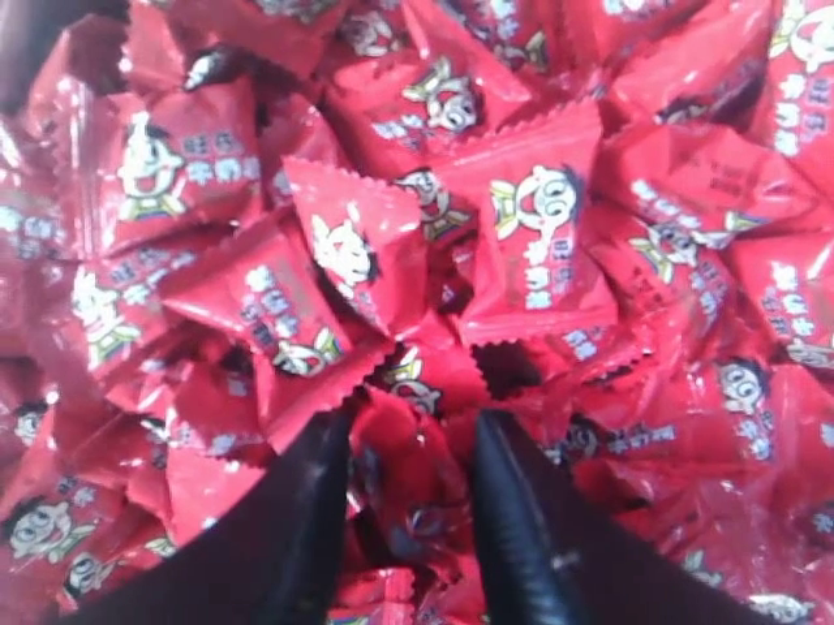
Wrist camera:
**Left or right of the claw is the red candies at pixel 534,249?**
Right

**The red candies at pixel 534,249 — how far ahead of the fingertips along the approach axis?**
0.3 inches

